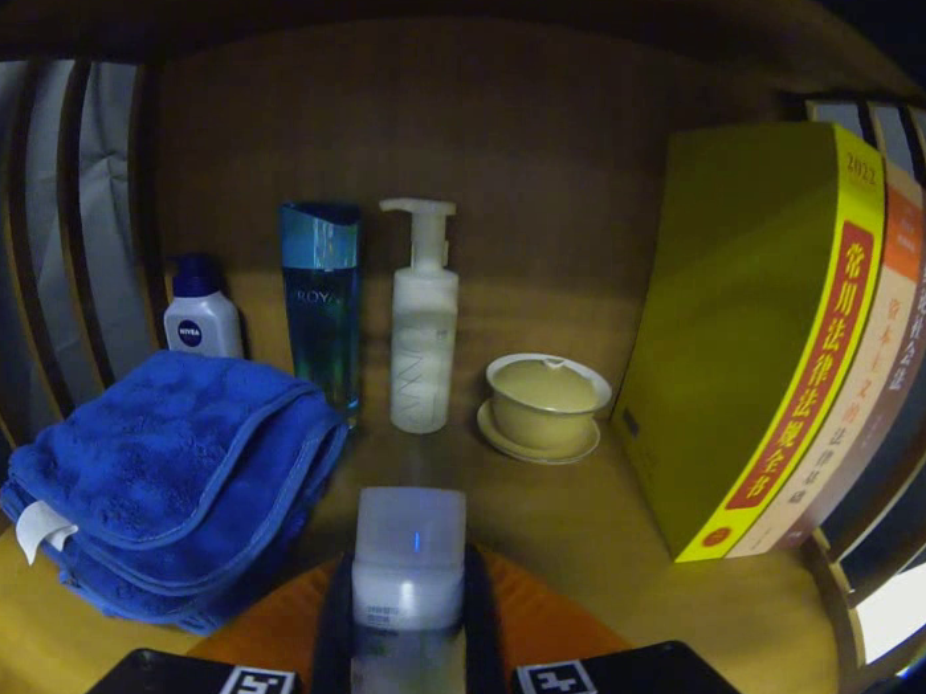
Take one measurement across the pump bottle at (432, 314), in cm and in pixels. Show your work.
Real size: about 4.3 cm
Edges: (393, 317), (457, 313)
Size in the image = sqrt((457 - 393)^2 + (317 - 313)^2) = 64 px
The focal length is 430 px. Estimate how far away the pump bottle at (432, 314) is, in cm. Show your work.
Depth = focal length * real size / size in the image = 430 * 4.3 / 64 = 28.9 cm
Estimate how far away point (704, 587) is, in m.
0.180
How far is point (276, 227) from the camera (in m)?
0.299
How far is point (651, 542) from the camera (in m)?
0.218
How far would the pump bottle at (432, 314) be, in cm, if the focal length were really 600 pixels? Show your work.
Depth = focal length * real size / size in the image = 600 * 4.3 / 64 = 40.3 cm
